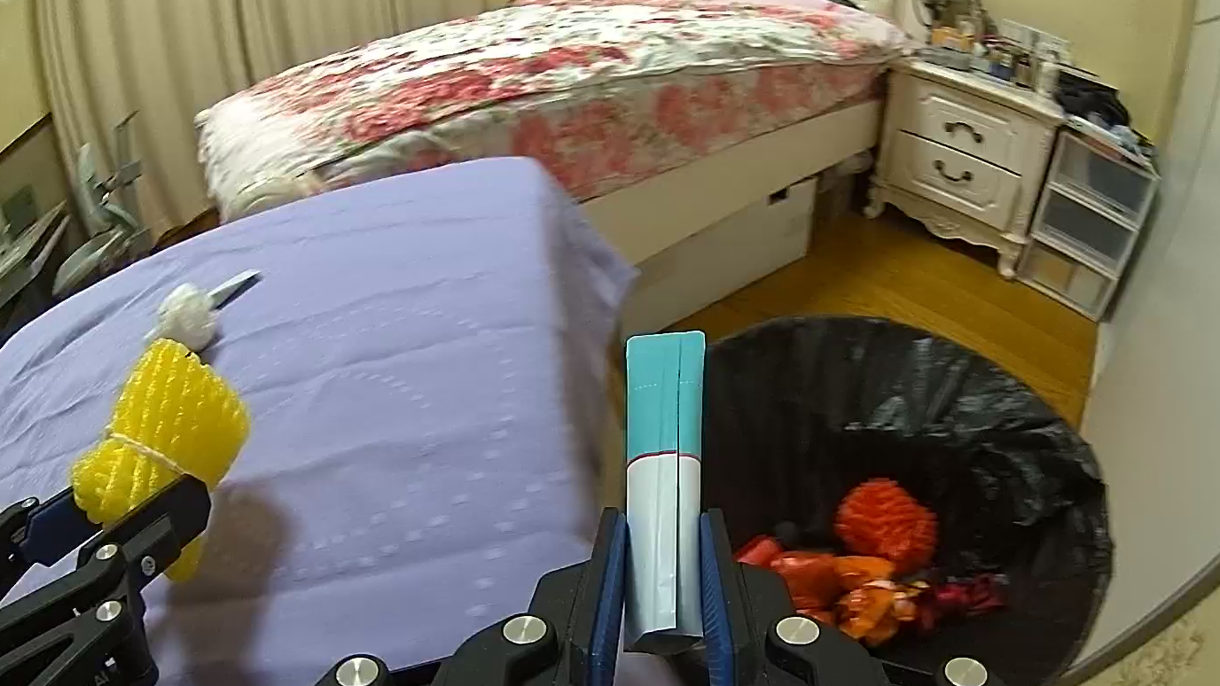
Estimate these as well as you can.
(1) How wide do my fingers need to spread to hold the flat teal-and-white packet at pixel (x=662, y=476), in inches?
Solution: 0.7 in
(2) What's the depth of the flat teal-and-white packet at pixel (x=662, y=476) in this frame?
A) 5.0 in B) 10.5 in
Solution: A
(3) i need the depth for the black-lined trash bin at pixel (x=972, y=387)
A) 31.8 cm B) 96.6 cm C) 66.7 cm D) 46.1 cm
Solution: A
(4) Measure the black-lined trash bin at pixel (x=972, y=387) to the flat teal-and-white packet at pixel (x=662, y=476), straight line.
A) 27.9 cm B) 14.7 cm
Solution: A
